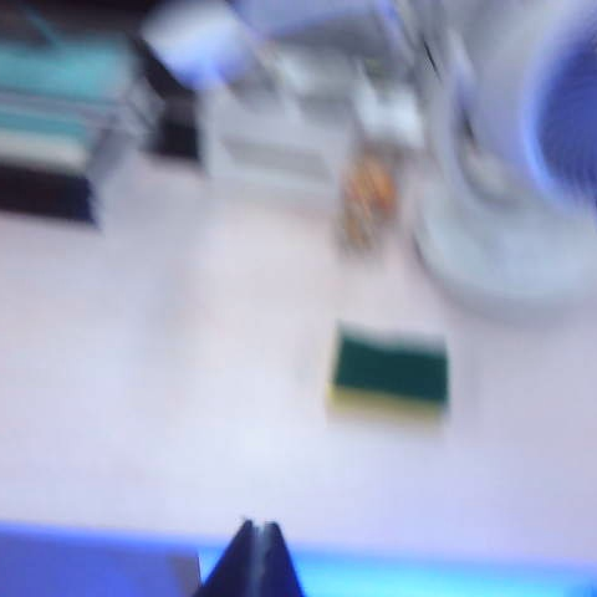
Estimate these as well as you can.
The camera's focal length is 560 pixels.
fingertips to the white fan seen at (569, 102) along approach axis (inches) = 15.2
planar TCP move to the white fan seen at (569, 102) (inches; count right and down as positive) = [+7.8, -0.1]
